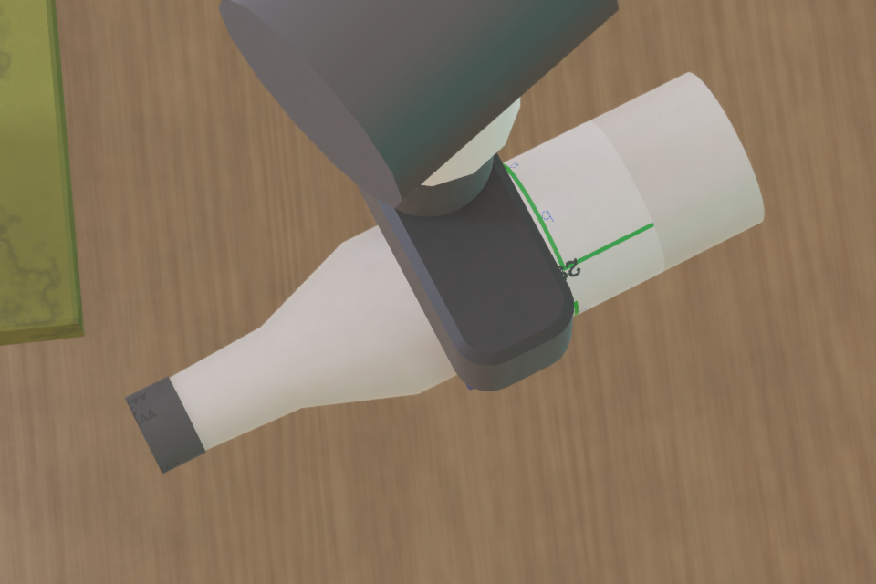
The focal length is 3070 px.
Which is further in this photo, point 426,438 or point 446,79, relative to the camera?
point 426,438

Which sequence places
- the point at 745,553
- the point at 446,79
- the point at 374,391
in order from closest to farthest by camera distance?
the point at 446,79
the point at 374,391
the point at 745,553

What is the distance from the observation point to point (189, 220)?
7.360 ft

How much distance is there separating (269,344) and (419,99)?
0.996 ft

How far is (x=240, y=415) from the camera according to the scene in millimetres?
1068

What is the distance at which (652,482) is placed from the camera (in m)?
2.195

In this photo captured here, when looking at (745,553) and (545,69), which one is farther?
(745,553)

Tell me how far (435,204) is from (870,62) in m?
1.405

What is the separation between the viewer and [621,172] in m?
1.067

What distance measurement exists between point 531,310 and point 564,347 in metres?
0.030

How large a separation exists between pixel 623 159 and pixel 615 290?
1.90 inches

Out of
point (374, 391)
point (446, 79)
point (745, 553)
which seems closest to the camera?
point (446, 79)

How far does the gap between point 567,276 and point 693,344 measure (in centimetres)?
116.3

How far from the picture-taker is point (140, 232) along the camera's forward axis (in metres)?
2.241

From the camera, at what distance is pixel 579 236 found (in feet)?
3.493

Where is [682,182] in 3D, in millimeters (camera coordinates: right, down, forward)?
(85, -38, 1069)

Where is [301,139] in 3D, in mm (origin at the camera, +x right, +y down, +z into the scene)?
(-100, -113, 2260)

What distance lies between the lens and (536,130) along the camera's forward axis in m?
2.262

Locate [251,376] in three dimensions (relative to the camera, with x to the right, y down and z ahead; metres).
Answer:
(-0.065, 0.029, 1.066)

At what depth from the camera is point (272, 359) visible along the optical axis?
42.00 inches

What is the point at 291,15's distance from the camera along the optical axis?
77.5 centimetres

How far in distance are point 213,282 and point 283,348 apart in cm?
117.0

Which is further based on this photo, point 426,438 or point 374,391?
point 426,438
